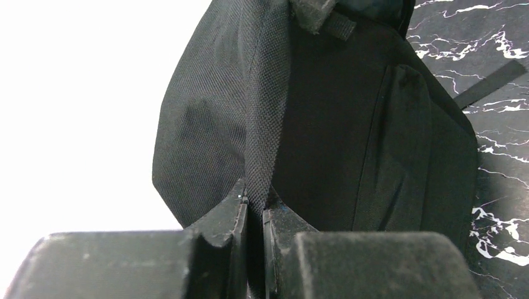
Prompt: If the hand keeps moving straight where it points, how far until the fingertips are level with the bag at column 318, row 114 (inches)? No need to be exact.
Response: 3

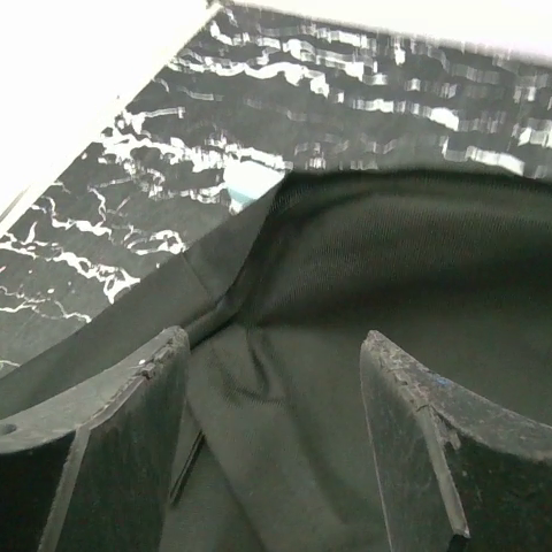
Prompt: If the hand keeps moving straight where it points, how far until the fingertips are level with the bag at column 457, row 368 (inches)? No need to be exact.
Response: 2

